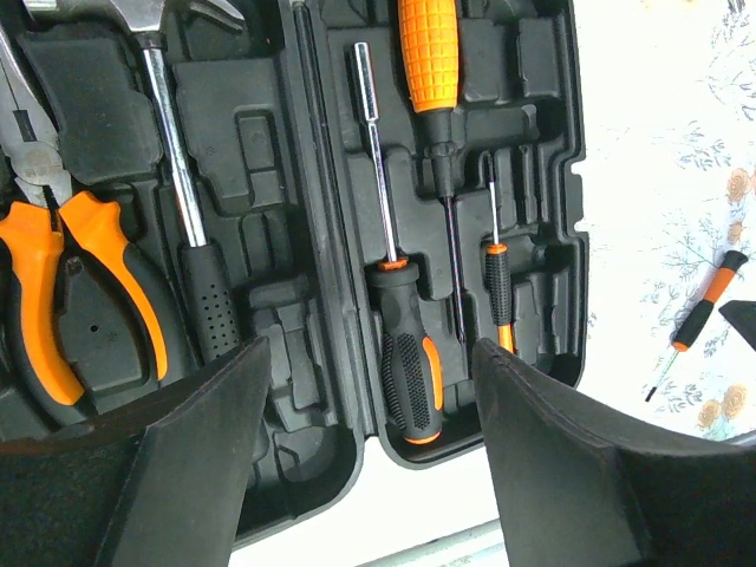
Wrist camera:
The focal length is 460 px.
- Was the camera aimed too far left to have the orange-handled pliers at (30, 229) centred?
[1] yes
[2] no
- 2
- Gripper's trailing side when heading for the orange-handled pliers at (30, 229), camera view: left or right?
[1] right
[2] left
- 1
